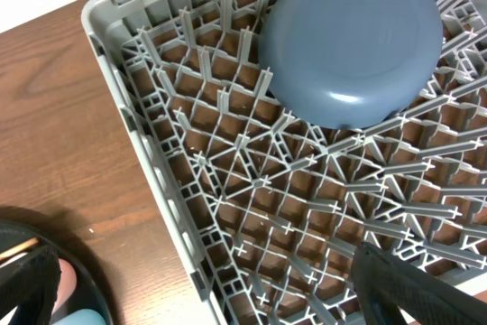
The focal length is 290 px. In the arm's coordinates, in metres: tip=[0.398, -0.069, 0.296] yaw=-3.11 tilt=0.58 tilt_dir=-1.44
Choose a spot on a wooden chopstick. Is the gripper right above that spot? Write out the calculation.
Wooden chopstick: pixel (18, 248)
Where the gripper would land: (218, 220)
Error right in the image ≈ -0.273 m
Error up in the image ≈ -0.041 m
Image right, in the arm's axes = (cos(yaw), sin(yaw)) = (cos(-3.11), sin(-3.11)) = (-1.000, -0.032)
Image up, in the arm's axes = (-sin(yaw), cos(yaw)) = (0.032, -1.000)
Move = error right × image right + error up × image up = -0.273 × (-1.000, -0.032) + (-0.041) × (0.032, -1.000) = (0.272, 0.050) m
New position = tip + move = (0.398, -0.069) + (0.272, 0.050) = (0.670, -0.019) m
Distance to move = √(0.272² + 0.050²) = 0.277 m
Lined up (within 0.02 m)? 0.277 ≥ 0.02, so no
